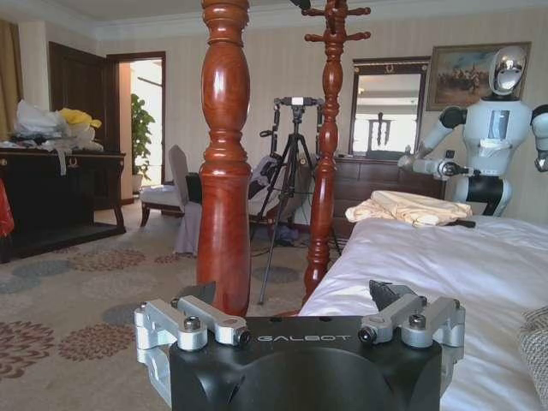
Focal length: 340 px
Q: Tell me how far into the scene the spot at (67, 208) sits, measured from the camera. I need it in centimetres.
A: 310.2 cm.
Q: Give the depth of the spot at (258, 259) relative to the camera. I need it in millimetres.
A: 2794 mm.
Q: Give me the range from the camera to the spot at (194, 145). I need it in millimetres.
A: 4265 mm.
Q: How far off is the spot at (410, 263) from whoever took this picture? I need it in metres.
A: 0.755 m.
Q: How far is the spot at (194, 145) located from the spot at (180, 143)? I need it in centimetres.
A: 22.5 cm.
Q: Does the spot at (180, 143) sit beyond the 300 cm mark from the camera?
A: Yes.
